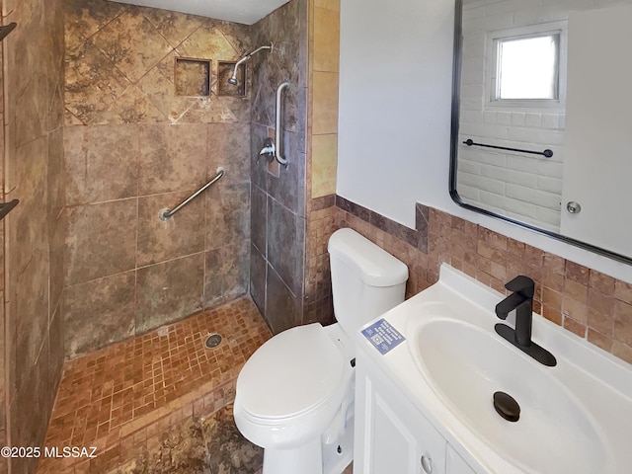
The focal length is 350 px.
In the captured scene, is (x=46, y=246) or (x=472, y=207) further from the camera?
(x=46, y=246)

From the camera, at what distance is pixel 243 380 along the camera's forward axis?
4.56 feet

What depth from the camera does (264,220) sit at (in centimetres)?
230

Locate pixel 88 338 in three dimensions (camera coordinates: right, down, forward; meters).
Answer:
(-1.38, 0.61, 2.09)

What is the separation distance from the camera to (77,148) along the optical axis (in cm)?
188

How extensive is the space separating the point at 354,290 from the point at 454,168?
0.63 metres

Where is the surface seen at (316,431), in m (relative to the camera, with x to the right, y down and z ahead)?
(0.00, 0.71, 1.26)

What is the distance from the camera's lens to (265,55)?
2084mm

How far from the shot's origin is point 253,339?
2258 mm

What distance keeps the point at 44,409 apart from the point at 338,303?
4.64ft

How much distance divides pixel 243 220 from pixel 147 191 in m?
0.67

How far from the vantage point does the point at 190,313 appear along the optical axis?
2.46 m

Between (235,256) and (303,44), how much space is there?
1.51 m

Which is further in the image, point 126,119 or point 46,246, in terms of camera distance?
point 126,119

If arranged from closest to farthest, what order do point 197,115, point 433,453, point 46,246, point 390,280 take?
point 433,453
point 390,280
point 46,246
point 197,115

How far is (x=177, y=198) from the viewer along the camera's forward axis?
224 centimetres

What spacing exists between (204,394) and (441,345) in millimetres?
1355

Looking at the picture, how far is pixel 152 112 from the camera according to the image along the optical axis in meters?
2.04

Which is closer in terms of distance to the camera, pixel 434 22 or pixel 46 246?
pixel 434 22

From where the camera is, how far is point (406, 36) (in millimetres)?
1263

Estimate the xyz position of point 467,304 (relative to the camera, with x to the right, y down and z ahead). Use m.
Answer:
(0.48, 0.22, 1.10)

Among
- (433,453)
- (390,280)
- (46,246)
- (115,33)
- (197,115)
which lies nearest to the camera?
(433,453)

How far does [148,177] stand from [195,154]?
318 millimetres
